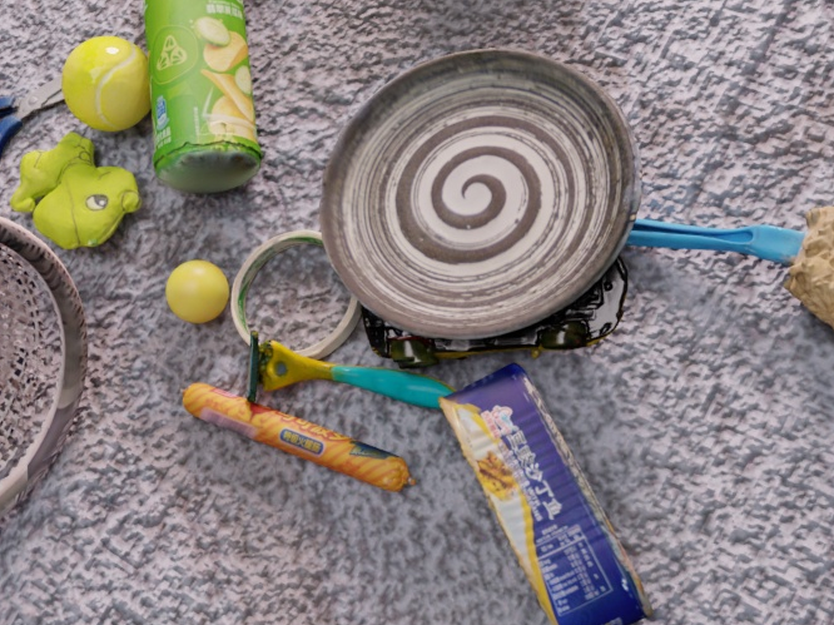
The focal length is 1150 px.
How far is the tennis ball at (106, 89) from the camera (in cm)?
79.9
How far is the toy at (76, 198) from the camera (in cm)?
79.9
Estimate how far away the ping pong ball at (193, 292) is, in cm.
73.1
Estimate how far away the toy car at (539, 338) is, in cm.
65.7
